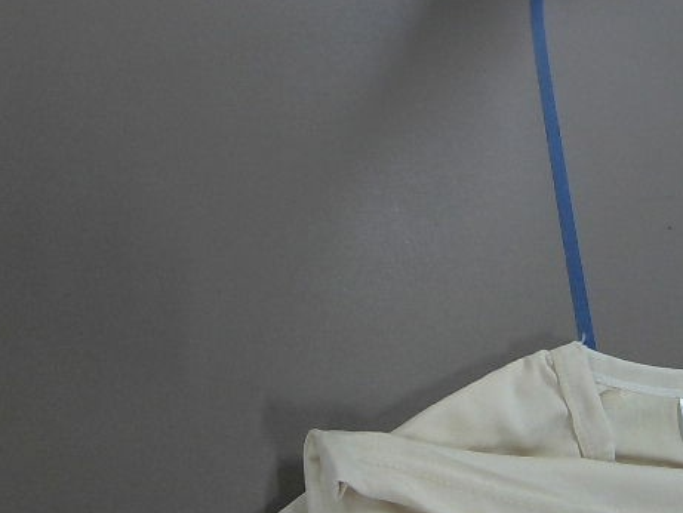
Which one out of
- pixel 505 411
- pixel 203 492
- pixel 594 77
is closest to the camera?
pixel 203 492

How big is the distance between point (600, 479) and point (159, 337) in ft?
0.70

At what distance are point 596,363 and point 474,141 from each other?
0.436 ft

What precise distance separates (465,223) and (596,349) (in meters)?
0.09

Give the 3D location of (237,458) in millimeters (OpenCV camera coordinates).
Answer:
(-41, 80, 280)

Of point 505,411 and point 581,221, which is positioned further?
point 581,221

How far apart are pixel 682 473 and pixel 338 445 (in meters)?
0.18

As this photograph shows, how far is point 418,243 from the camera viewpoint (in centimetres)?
33.9

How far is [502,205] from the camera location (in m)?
0.36

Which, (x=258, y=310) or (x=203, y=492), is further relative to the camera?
(x=258, y=310)

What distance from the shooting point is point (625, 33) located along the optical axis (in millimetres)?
442

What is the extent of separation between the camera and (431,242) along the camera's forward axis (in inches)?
13.45

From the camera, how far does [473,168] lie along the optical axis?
0.36m

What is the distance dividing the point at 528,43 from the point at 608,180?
0.10 metres

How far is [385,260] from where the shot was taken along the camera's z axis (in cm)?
33.0

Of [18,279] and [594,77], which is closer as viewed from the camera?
[18,279]

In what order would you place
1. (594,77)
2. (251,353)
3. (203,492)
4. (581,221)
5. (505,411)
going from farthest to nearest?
1. (594,77)
2. (581,221)
3. (505,411)
4. (251,353)
5. (203,492)

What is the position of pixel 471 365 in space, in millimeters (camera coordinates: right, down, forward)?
(62, 52, 327)

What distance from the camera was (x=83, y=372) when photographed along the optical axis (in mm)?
273

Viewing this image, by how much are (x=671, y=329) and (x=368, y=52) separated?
22.6 cm

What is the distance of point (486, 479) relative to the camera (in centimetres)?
30.6

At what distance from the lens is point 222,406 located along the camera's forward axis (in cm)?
28.5

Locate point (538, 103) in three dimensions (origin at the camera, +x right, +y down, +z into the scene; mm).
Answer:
(116, -90, 396)
